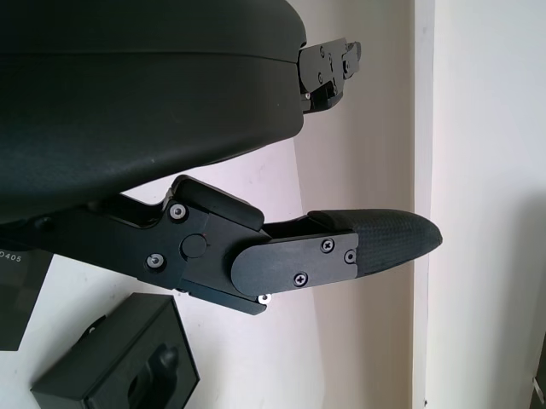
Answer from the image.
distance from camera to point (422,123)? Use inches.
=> 16.1
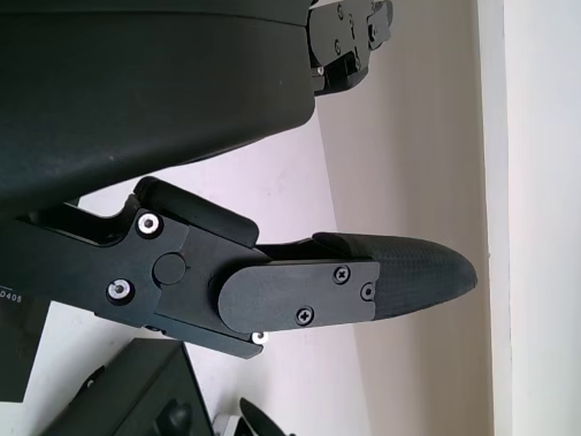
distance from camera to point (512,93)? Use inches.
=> 17.7
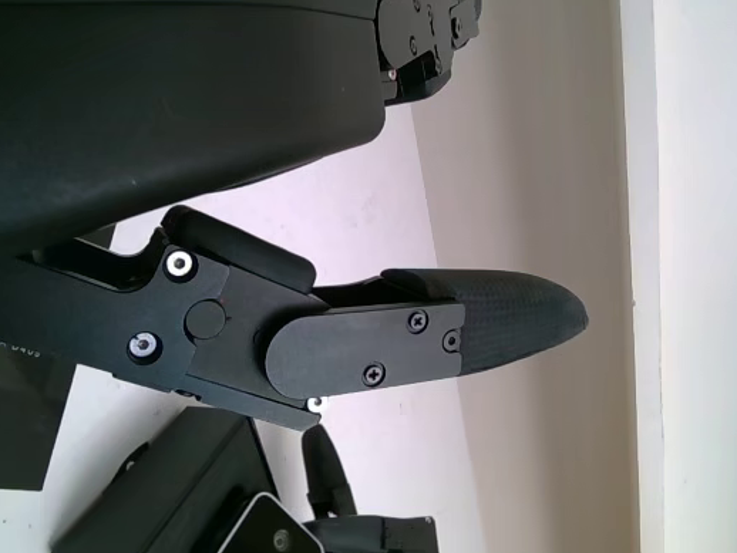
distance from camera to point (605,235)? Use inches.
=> 18.5
